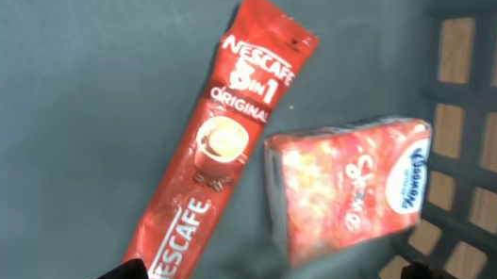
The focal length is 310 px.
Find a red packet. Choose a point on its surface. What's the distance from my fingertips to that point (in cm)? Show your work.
Where the fingertips would meet: pixel (277, 275), depth ≈ 9.5 cm
Red packet: pixel (347, 171), depth ≈ 12.7 cm
Ahead = object depth − fingertip depth = 12.7 − 9.5 = 3.2 cm
Right of the fingertips ≈ 2.9 cm
Down from the fingertips ≈ -3.2 cm
Straight-line distance = √(ahead² + right² + down²) = √(3.2² + 2.9² + (-3.2)²) = 5.4 cm
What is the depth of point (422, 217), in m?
0.165
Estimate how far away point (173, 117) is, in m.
0.118
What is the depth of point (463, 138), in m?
0.137
